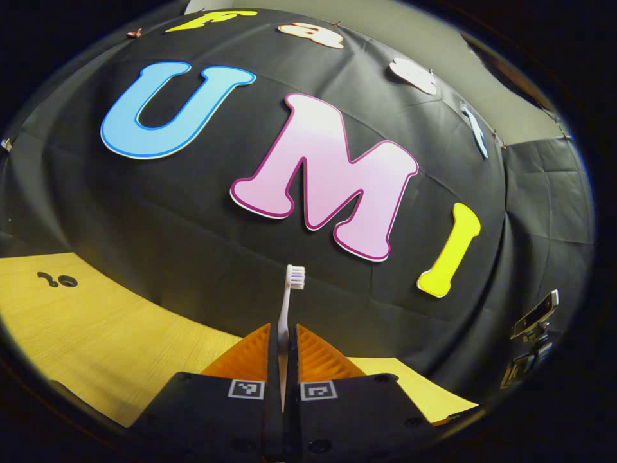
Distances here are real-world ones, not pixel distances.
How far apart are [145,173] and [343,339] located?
0.61 meters

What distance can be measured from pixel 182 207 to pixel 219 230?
0.09 metres

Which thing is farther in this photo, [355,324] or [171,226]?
[355,324]

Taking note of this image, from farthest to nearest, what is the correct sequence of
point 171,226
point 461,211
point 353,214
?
point 461,211
point 353,214
point 171,226

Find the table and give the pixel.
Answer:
(87, 321)

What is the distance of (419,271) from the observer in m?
0.48

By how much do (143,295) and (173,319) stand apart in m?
0.10

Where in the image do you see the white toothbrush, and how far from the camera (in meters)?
[294,278], 0.165 meters

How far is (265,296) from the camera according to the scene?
1.261 ft

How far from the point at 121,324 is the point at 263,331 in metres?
0.33

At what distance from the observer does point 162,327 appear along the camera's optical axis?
11.41 inches

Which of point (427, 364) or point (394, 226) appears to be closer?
point (394, 226)

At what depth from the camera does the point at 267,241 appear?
371 millimetres

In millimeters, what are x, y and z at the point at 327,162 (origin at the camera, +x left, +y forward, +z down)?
(-39, 381, -152)

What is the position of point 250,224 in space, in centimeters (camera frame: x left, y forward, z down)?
(10.4, 35.9, -1.5)

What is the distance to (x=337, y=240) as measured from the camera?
399 mm

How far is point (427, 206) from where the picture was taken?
0.47 meters

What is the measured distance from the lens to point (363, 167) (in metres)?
0.40

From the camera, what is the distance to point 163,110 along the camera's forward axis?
10.54 inches
